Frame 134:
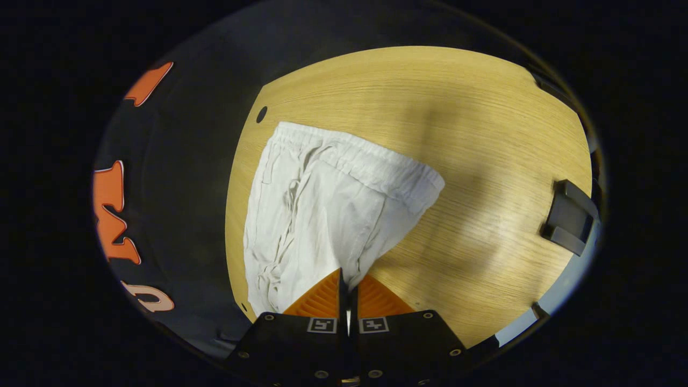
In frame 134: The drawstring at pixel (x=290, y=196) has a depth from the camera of 23.6 cm.
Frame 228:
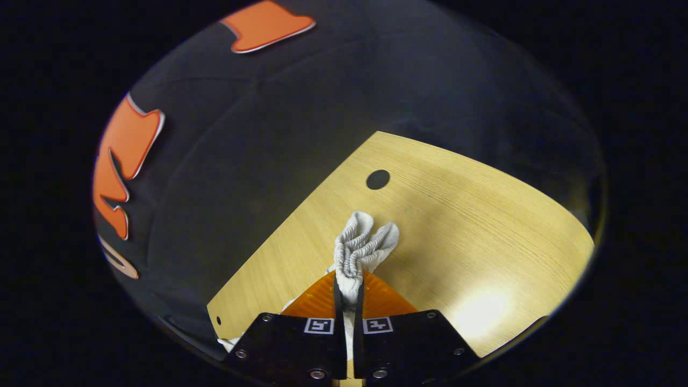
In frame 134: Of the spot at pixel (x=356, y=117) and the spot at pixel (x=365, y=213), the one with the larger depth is the spot at pixel (x=356, y=117).
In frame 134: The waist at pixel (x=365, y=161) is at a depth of 17.6 cm.
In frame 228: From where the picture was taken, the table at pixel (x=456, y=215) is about 20.9 cm away.
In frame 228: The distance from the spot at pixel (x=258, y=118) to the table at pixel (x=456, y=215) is 40.4 cm.
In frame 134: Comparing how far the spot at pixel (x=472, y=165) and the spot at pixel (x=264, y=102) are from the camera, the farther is the spot at pixel (x=264, y=102).
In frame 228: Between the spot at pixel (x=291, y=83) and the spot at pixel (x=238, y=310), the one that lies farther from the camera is the spot at pixel (x=238, y=310).
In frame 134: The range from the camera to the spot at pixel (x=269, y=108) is 36.0 cm.
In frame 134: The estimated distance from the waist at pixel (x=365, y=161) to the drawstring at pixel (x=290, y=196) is 12.3 cm.
